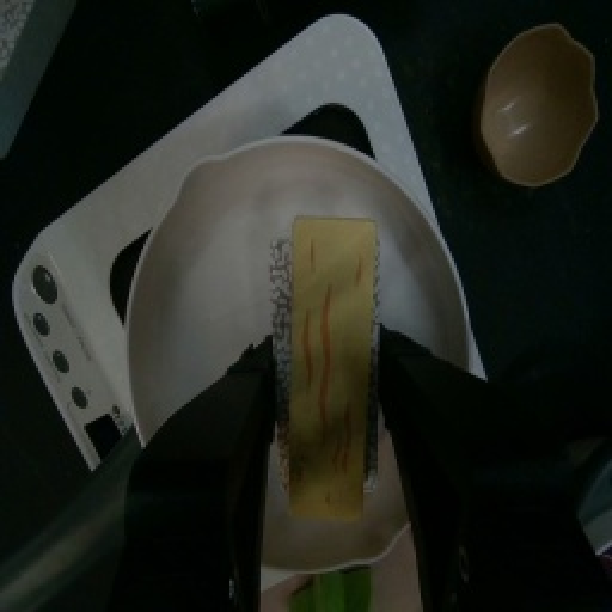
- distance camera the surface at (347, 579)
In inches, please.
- 9.0in
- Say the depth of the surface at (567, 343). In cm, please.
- 19.6cm
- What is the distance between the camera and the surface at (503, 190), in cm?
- 18.6cm
